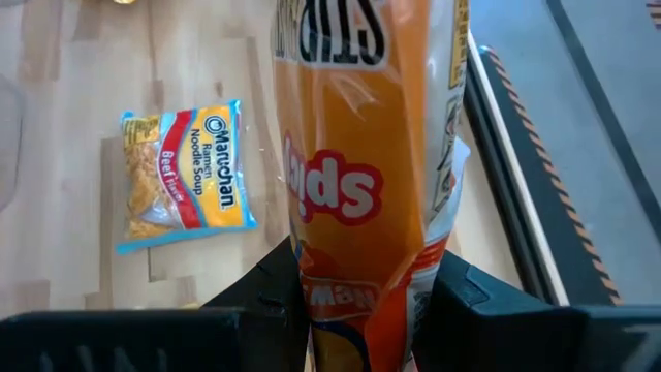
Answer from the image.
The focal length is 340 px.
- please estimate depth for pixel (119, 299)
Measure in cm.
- 30.7 centimeters, roughly.
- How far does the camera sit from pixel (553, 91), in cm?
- The depth is 141.8 centimeters.
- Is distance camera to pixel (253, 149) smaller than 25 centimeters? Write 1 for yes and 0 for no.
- 0
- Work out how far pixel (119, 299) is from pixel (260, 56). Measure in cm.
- About 29.4 centimeters apart.
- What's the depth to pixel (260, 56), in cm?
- Pixel (260, 56) sits about 39.4 centimeters away.
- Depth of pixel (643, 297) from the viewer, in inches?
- Somewhere near 46.9 inches.
